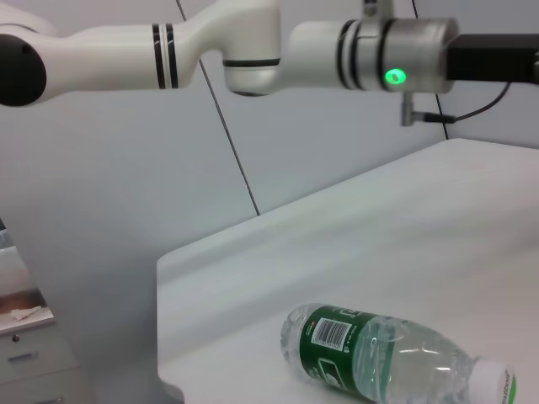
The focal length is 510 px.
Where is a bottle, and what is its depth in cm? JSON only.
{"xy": [382, 364], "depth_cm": 35.0}
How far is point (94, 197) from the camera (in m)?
0.850
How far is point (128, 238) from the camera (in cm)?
87.9
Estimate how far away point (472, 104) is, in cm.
89.1
